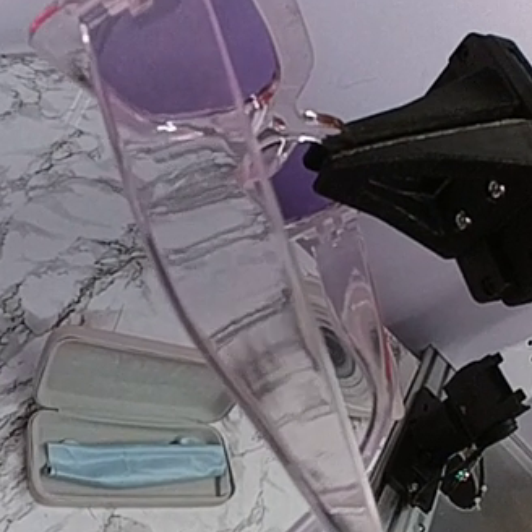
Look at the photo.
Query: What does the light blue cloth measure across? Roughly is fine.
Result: I'd say 32 mm.
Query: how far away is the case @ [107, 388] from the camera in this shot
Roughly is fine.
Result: It's 374 mm away.
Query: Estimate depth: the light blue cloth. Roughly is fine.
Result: The camera is 369 mm from the light blue cloth.
